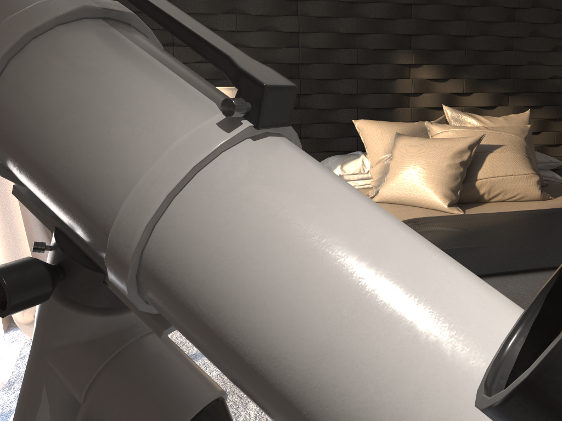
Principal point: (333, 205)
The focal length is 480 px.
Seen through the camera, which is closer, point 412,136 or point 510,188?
point 510,188

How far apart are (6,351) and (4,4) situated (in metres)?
2.66

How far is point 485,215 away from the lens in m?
2.25

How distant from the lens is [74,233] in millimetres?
256

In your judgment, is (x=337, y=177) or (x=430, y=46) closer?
(x=337, y=177)

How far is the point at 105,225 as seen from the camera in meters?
0.19

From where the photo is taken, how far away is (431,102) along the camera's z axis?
11.4ft

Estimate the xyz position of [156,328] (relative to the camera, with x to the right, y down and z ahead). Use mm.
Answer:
(-87, 60, 236)

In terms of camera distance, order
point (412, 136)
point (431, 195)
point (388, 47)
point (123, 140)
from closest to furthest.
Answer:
point (123, 140), point (431, 195), point (412, 136), point (388, 47)

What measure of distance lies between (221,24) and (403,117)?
4.51 ft

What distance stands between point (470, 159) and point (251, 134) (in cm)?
243

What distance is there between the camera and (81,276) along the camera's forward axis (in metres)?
0.24

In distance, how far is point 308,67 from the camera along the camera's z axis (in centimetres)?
326

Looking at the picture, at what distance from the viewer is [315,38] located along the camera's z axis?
3.21 m

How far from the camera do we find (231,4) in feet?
10.1

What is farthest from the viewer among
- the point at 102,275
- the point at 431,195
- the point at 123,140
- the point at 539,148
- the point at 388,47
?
the point at 539,148

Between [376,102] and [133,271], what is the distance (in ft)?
10.9

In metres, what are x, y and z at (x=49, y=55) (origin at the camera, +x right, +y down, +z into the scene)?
(-0.12, -0.06, 0.21)

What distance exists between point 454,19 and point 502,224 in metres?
1.89

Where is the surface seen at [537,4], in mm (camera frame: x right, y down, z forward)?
(1483, -1473, 3525)

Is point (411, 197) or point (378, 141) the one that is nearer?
point (411, 197)

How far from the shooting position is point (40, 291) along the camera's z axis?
229 millimetres

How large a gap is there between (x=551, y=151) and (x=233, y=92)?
8.57 ft
